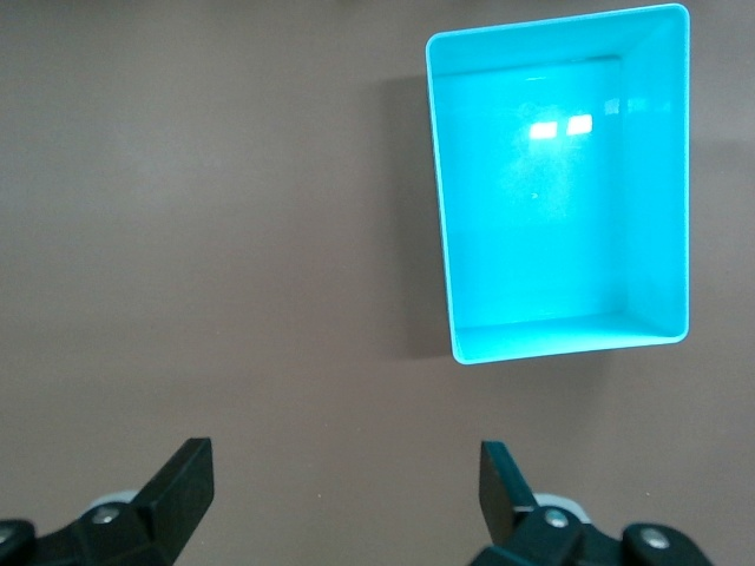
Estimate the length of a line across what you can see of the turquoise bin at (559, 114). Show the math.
Real span ≈ 24.9 cm
Edges: (439, 195), (688, 173)
Span in pixels = √((688 − 439)² + (195 − 173)²) = 250 px
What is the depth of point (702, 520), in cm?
60.2
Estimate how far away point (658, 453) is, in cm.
58.8
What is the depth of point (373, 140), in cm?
53.3
